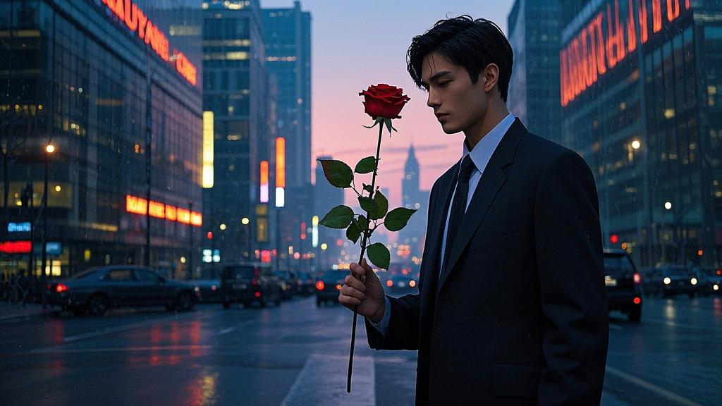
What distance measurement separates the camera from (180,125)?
74062 mm

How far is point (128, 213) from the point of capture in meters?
56.2

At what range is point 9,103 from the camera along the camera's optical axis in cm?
4303

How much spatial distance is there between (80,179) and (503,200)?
4841 cm

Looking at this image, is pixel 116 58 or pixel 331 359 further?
pixel 116 58

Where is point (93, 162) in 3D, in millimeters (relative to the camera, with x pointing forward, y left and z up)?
(50062, 16932, 2565)

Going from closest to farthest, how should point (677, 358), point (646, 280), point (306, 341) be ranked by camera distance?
point (677, 358), point (306, 341), point (646, 280)

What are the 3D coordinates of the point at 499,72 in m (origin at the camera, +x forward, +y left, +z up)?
(2.46, -0.43, 0.40)

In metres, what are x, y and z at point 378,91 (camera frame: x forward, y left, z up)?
(2.49, -0.06, 0.35)

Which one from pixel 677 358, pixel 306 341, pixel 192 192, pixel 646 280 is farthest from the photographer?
pixel 192 192

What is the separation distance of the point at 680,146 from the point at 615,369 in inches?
2451

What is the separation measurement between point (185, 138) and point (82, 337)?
6258cm

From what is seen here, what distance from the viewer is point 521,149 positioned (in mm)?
2371

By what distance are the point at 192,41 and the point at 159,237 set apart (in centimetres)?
2355

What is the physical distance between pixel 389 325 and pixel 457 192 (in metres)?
0.52

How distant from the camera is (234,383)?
9008 mm

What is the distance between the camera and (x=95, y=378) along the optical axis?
31.3 feet

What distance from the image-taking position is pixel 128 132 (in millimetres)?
58094

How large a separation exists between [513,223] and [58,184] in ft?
153

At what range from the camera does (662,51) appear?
67.7m

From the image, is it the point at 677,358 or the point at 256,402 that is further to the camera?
the point at 677,358

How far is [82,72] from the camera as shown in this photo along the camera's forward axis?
49.0 meters

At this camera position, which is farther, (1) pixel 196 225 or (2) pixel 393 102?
(1) pixel 196 225
